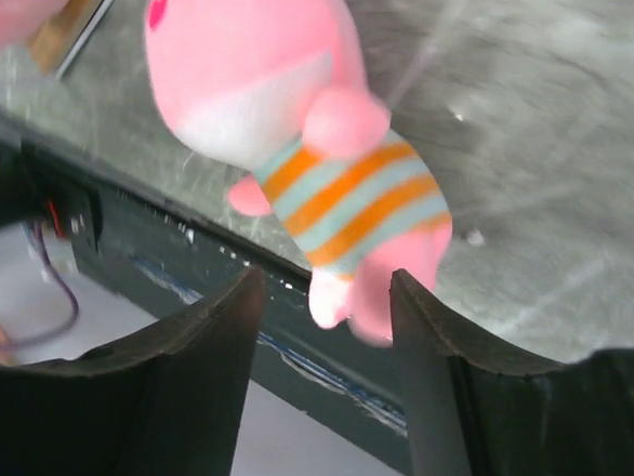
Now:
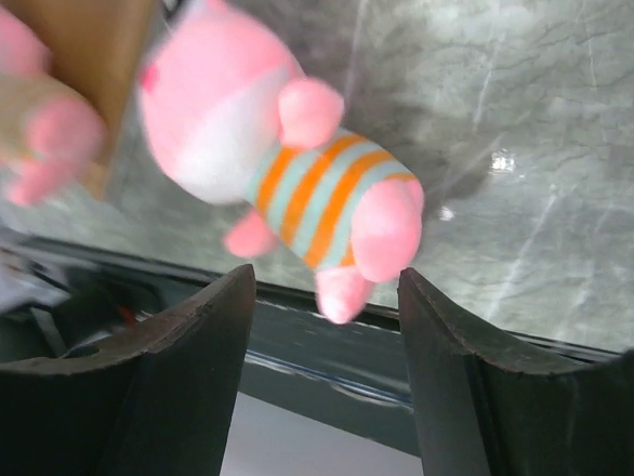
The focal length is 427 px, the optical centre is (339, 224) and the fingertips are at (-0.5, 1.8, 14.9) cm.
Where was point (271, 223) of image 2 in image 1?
[277, 211]
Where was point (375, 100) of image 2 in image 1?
[448, 85]
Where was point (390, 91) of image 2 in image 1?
[468, 84]
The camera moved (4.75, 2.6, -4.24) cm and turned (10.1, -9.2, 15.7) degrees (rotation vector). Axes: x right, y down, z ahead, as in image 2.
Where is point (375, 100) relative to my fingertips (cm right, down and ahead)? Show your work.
Match in image 1: (448, 85)
Lens distortion: small
Corrected for the turn = (448, 85) rotated by (-10.1, 9.2, -15.7) degrees = (484, 126)
Disparity in x = 484 - 375 = 109 px
Pixels from centre = 484 - 339 = 145 px
Depth = (focal length * move right - pixels from centre * move ahead) / disparity = (427 * 4.75 - 145 * (-4.24)) / 109 = (2028.25 - (-614.8)) / 109 = 2643.05 / 109 = 24.2 cm
Right of the camera = (x - centre x) * depth / focal length = (375 - 339) * 24.2 / 427 = 2.0 cm
Down from the camera = (y - centre y) * depth / focal length = (100 - 224) * 24.2 / 427 = -7.0 cm
Offset = (right, down, depth) - fingertips = (2.0, -7.0, 24.2) - (-0.5, 1.8, 14.9) = (2.5, -8.8, 9.3) cm
Between the fingers? no
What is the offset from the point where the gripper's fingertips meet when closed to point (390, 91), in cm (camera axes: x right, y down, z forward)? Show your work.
Match in image 1: (468, 84)
Lens distortion: small
Corrected for the turn = (468, 84) rotated by (-10.1, 9.2, -15.7) degrees = (504, 119)
Disparity in x = 504 - 390 = 114 px
Pixels from centre = 504 - 339 = 165 px
Depth = (focal length * move right - pixels from centre * move ahead) / disparity = (427 * 4.75 - 165 * (-4.24)) / 114 = (2028.25 - (-699.6)) / 114 = 2727.85 / 114 = 23.9 cm
Right of the camera = (x - centre x) * depth / focal length = (390 - 339) * 23.9 / 427 = 2.9 cm
Down from the camera = (y - centre y) * depth / focal length = (91 - 224) * 23.9 / 427 = -7.4 cm
Offset = (right, down, depth) - fingertips = (2.9, -7.4, 23.9) - (-0.5, 1.8, 14.9) = (3.4, -9.2, 9.0) cm
Between the fingers? no
